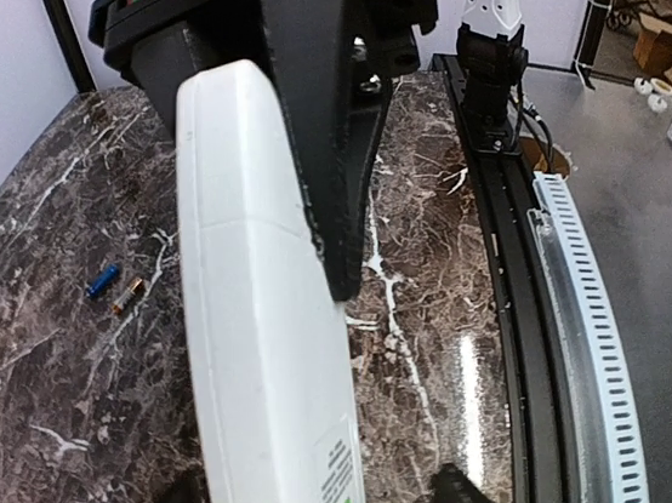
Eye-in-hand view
Say the depth of the remote control at (260, 339). (Unit: cm) Just the number.

6.5

What distance is the batteries at (103, 279) from the camera at (cm)? Just the number.

38.4

How far is the spot at (211, 230) from me, looking through this camera (cm)? Just the number.

6.9

From this vantage point, how far off is the table at (417, 279) (cm)? Just the number.

38.1

What's the camera's distance to the spot at (664, 194) (cm)? Just the number.

45.2

How far does the spot at (97, 335) lie from the point of view of this shot (cm)? Just the number.

34.9

